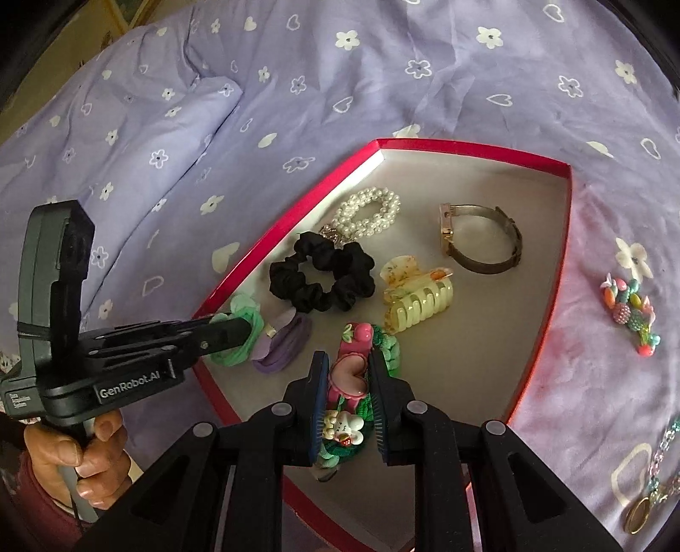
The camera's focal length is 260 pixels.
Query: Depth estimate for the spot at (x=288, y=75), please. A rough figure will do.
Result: 0.39 m
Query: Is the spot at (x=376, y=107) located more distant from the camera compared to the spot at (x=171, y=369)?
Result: yes
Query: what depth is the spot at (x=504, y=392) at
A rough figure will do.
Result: 0.10 m
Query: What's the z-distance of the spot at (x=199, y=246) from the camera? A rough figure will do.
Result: 0.28 m
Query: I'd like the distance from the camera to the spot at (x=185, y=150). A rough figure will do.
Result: 0.45 m
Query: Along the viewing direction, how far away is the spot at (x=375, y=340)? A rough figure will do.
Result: 0.13 m
